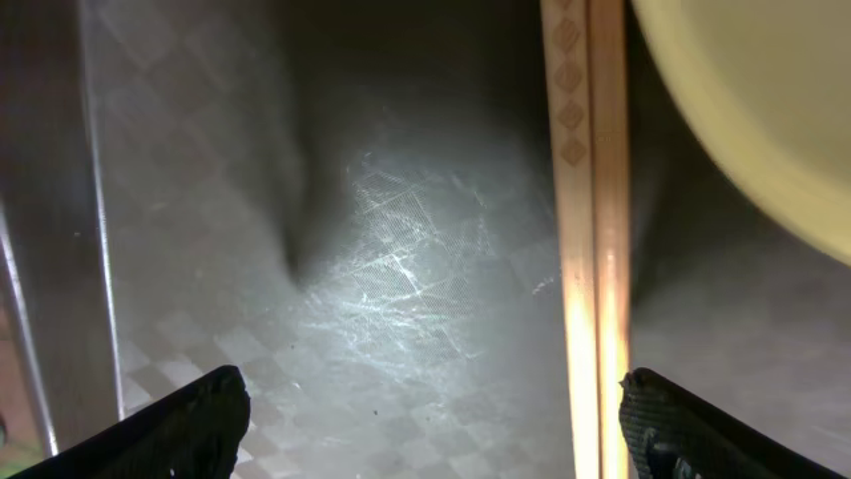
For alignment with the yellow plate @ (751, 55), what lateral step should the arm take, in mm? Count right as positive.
60
